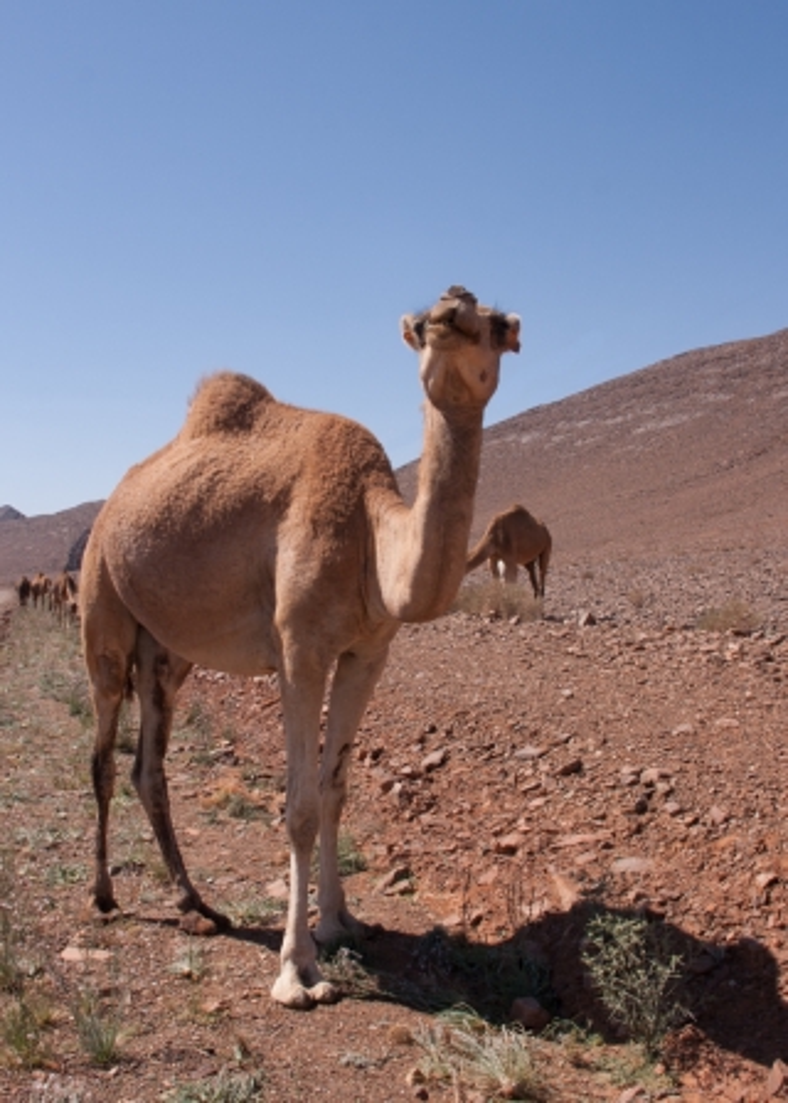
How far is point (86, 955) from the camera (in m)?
5.47
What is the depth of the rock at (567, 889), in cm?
584.4
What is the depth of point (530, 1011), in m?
5.13
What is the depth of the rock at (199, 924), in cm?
587.9
